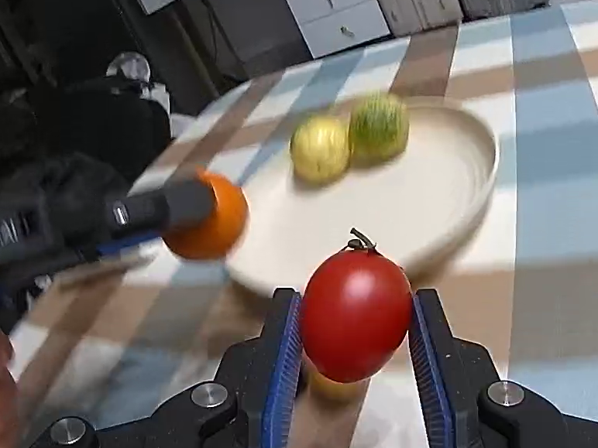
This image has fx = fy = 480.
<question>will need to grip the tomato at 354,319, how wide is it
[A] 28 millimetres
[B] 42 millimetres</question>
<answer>[A]</answer>
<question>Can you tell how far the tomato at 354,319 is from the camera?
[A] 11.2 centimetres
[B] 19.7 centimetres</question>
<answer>[A]</answer>
